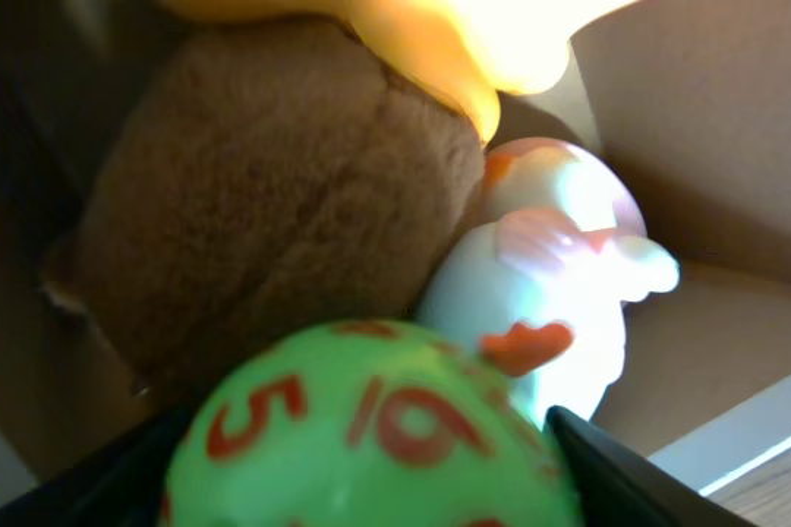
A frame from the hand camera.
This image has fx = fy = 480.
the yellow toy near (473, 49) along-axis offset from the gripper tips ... 5.3 centimetres
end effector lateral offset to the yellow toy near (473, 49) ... 2.8 centimetres right
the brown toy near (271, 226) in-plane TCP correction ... 1.5 centimetres left and 3.9 centimetres up
